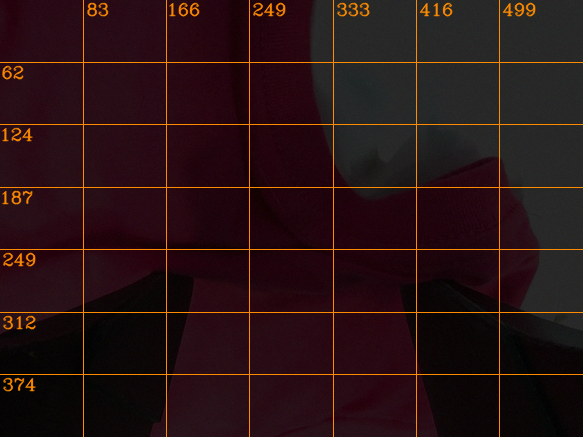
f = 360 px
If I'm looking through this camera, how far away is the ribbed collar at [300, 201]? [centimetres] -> 12.0 centimeters
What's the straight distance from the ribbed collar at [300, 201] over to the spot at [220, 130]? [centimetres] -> 3.4 centimeters
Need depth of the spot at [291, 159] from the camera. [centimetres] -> 11.6 centimeters
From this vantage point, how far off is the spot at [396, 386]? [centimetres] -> 16.0 centimeters
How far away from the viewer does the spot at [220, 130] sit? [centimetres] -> 11.4 centimeters
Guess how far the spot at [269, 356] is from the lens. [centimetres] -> 15.7 centimeters
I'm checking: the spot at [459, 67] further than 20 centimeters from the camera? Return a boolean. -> false
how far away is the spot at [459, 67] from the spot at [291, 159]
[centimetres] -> 6.1 centimeters
